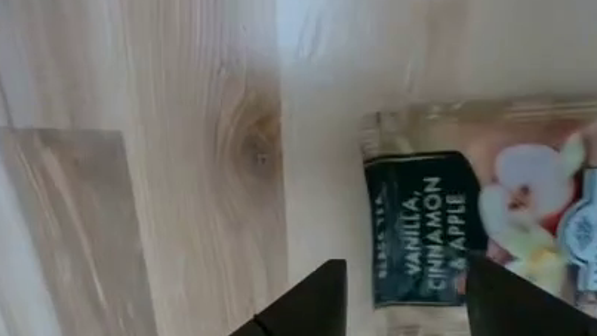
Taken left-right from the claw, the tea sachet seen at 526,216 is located 3.0 cm to the right.
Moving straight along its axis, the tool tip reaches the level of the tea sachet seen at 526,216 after 1.6 cm.
